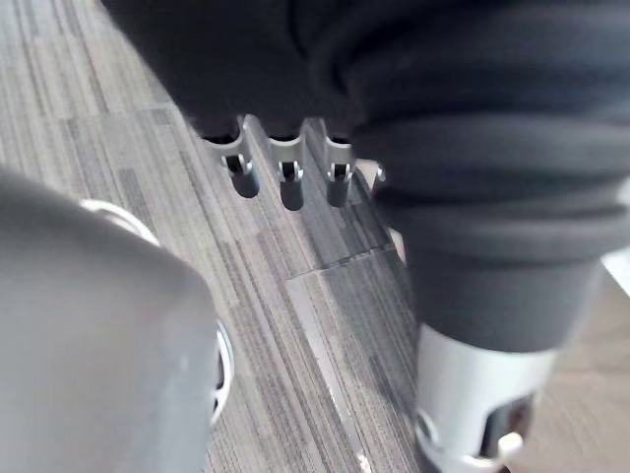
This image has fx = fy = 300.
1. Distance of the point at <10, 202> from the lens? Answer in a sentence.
The depth of the point at <10, 202> is 10.6 cm.
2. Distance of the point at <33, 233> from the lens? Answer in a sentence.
The depth of the point at <33, 233> is 10.5 cm.
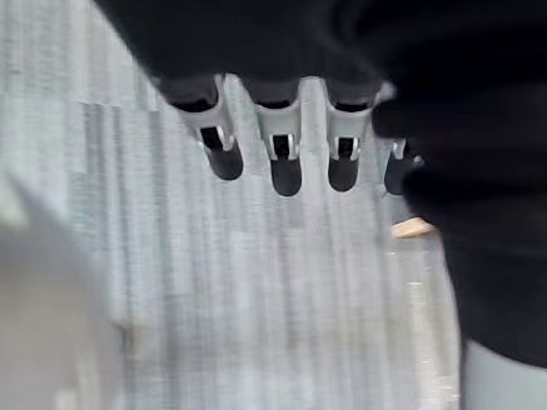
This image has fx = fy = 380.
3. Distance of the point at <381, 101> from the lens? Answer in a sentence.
The depth of the point at <381, 101> is 6.9 cm.
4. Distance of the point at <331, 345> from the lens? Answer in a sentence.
The depth of the point at <331, 345> is 66.1 cm.
